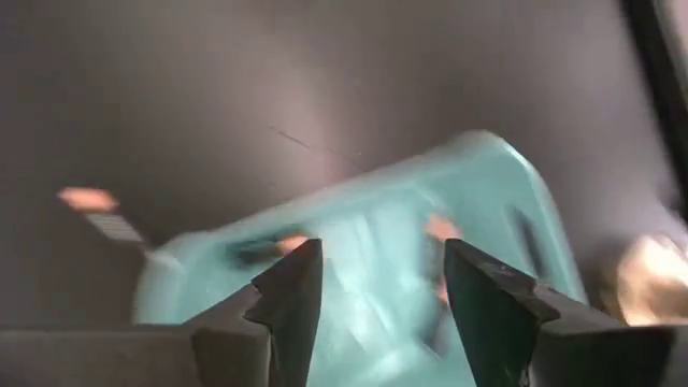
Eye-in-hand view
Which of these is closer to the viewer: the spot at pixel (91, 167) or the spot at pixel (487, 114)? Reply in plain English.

In the depth comparison of the spot at pixel (91, 167) and the spot at pixel (487, 114), the closer one is the spot at pixel (91, 167).

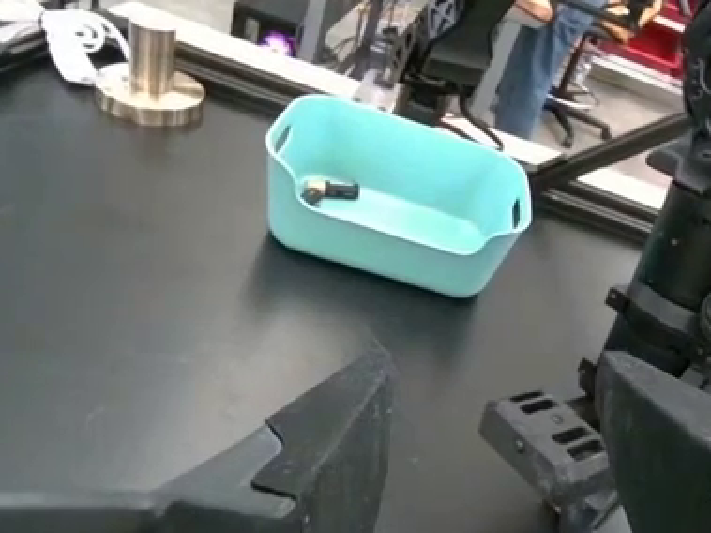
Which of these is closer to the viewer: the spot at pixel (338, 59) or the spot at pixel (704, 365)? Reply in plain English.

In the depth comparison of the spot at pixel (338, 59) and the spot at pixel (704, 365), the closer one is the spot at pixel (704, 365).

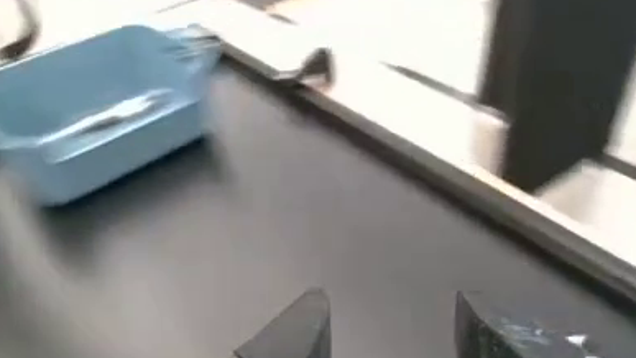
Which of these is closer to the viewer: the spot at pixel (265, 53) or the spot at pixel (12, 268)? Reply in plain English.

In the depth comparison of the spot at pixel (265, 53) and the spot at pixel (12, 268), the closer one is the spot at pixel (12, 268).

